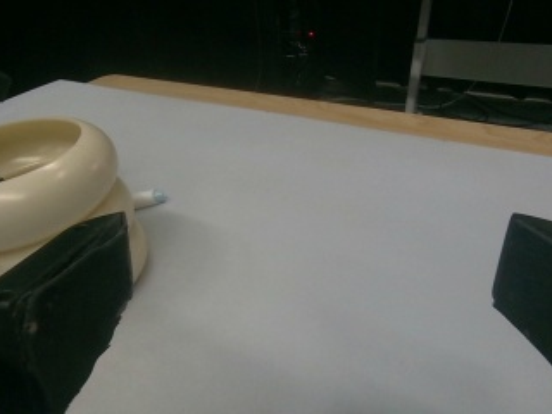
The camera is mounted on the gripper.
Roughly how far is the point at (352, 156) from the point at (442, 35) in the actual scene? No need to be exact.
159 cm

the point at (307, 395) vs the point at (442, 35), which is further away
the point at (442, 35)

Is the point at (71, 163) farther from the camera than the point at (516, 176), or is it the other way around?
the point at (516, 176)

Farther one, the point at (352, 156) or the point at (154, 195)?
the point at (352, 156)

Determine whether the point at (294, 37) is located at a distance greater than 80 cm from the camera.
yes

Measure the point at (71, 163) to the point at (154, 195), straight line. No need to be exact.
13 cm

